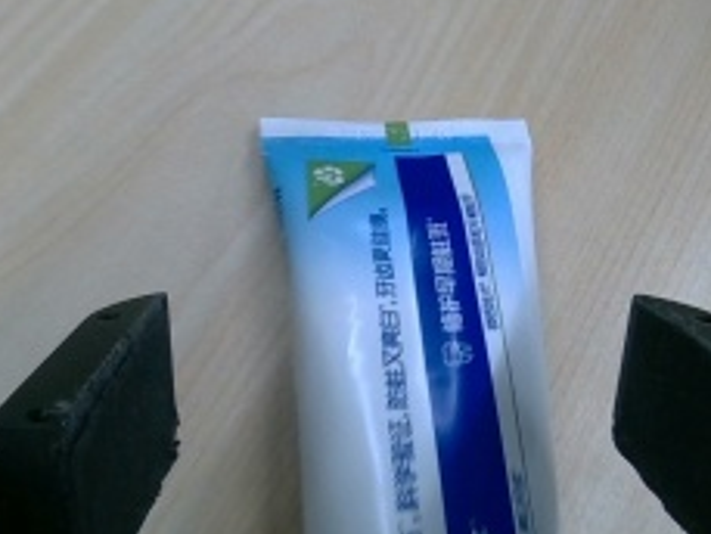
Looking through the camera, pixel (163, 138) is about 15.1 cm away.
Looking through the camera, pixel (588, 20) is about 17.4 cm away.
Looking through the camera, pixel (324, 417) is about 11.3 cm away.
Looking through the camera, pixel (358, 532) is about 10.6 cm away.
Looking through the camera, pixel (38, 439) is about 6.3 cm away.
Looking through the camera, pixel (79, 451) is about 6.5 cm away.
